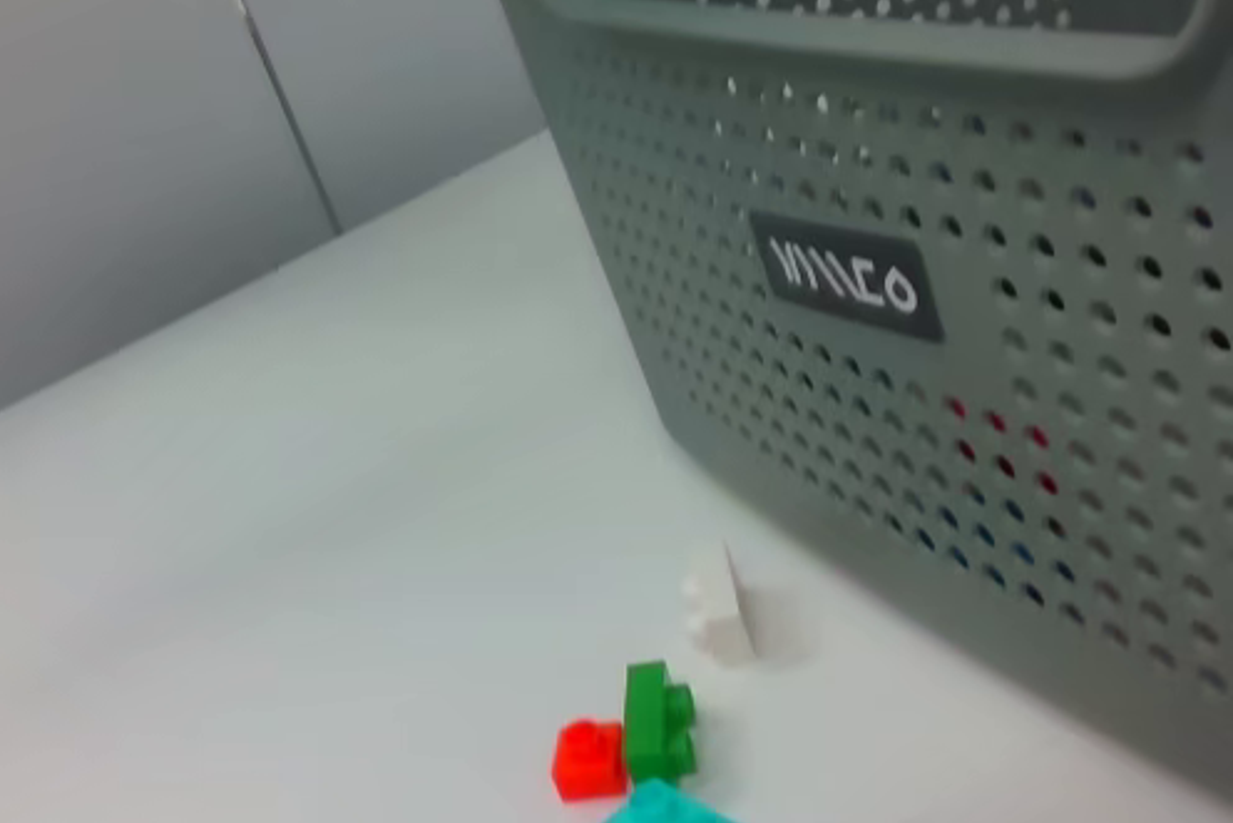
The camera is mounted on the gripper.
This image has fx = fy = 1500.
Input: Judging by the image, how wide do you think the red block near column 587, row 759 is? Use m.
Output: 0.016 m
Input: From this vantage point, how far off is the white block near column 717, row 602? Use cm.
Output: 37.1 cm
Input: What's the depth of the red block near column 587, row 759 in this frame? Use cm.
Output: 34.5 cm
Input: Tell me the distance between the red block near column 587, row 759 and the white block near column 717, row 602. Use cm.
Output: 5.3 cm
